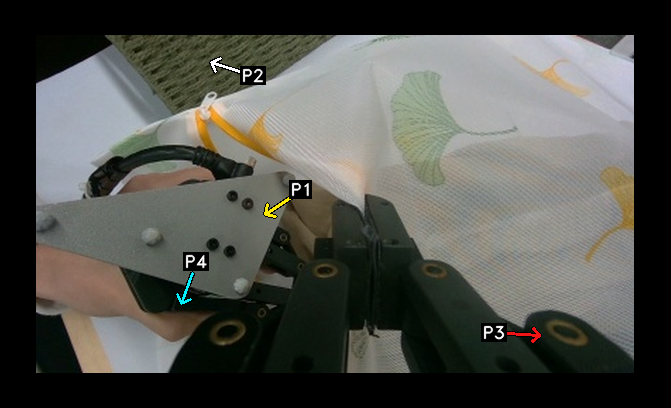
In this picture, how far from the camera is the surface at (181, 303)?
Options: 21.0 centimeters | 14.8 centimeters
14.8 centimeters
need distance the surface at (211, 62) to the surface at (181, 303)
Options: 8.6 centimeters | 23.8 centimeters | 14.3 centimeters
23.8 centimeters
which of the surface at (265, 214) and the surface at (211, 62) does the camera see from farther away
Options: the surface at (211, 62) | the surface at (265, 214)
the surface at (211, 62)
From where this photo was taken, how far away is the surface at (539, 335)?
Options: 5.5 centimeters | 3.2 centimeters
5.5 centimeters
